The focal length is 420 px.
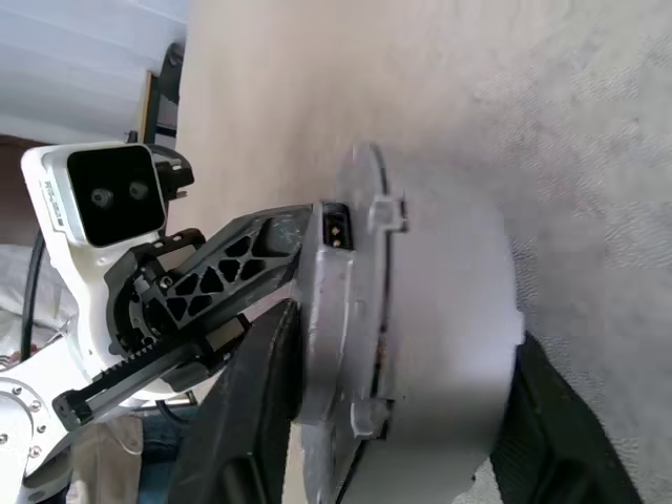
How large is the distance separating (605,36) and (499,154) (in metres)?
0.035

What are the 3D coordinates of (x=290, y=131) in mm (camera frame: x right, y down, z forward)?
(-25, -73, 255)

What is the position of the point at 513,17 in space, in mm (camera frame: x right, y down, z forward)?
(52, -66, 117)

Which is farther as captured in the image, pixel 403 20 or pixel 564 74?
pixel 403 20

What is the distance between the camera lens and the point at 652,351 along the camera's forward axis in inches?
3.12

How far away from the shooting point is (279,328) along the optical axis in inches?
3.21

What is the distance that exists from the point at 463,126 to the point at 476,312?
81 millimetres

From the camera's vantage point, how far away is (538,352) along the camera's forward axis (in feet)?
0.233

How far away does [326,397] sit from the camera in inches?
3.14

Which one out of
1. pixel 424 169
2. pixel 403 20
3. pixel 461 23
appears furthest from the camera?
pixel 403 20

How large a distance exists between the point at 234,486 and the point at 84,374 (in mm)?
179

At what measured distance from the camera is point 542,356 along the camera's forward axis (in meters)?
0.070

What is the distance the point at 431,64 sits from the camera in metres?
0.148

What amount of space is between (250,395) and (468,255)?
44mm

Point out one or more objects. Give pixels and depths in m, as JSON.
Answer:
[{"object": "motor housing", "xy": [452, 305], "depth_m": 0.068}]

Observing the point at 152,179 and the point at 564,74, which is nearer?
the point at 564,74

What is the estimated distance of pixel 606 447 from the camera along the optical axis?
61 millimetres

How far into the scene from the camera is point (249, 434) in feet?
0.198
